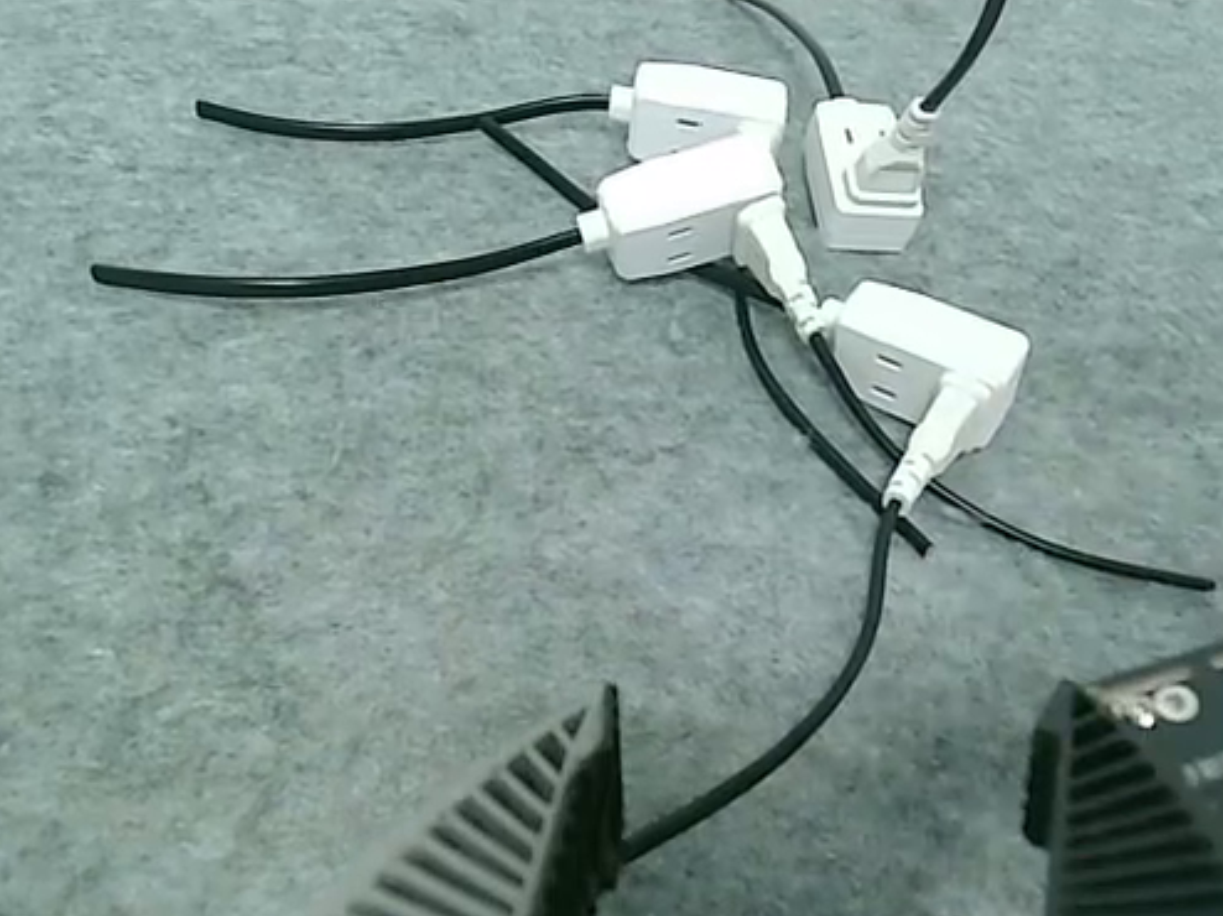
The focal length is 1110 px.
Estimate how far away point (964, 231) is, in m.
0.381
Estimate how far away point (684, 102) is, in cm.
35.0
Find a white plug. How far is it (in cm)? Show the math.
Pixel: (677, 107)
Endpoints: (610, 111), (786, 111)
Apparent span = 786 - 610 = 176 px
True span ≈ 5.8 cm
Distance from the camera = focal length * true span / apparent span = 1110 * 5.8 / 176 = 36.6 cm
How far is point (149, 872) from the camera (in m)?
0.193
